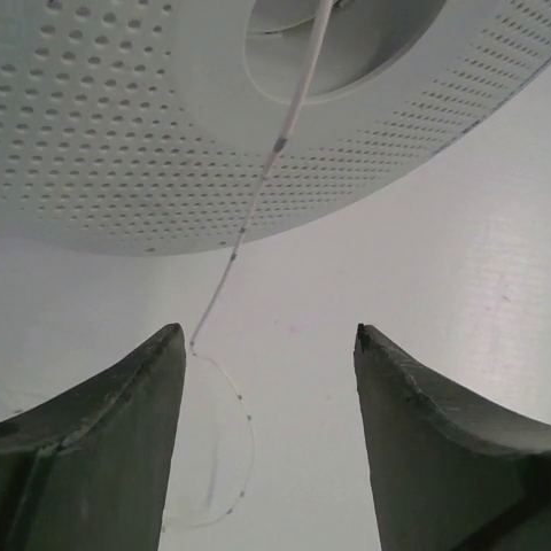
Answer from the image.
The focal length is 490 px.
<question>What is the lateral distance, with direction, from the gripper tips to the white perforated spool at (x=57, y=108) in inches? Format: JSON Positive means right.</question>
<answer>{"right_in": -1.6}</answer>
